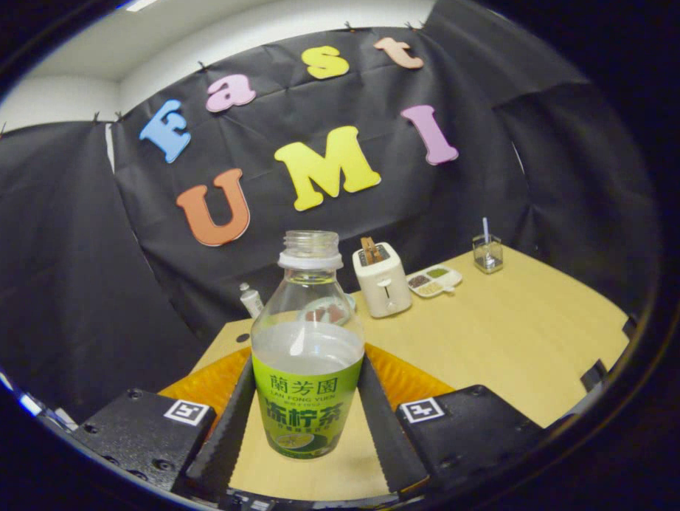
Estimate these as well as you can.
If a depth cutoff kept only the closer of the bottle at (307, 334) and the white toaster, would the bottle at (307, 334) be cut out?
1: no 2: yes
Answer: 1: no
Someone says the white toaster is nearer to the camera than the bottle at (307, 334). Are they right?
1: no 2: yes
Answer: 1: no
